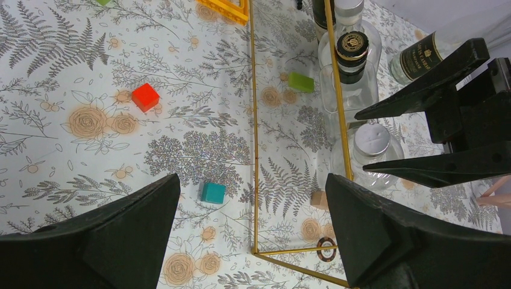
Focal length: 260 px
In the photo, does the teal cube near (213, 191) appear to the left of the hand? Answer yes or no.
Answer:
Yes
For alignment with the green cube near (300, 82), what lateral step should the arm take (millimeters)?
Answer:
Right: 85 millimeters
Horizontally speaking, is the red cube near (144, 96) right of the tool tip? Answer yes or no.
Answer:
No
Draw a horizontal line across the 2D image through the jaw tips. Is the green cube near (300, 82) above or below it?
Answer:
Above
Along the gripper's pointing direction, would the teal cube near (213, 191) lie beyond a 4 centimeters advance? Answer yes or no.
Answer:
Yes
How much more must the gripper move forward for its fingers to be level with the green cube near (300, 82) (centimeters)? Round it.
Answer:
33 centimeters
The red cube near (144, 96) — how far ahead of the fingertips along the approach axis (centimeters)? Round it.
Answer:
19 centimeters
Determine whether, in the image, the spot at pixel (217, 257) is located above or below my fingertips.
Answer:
Below
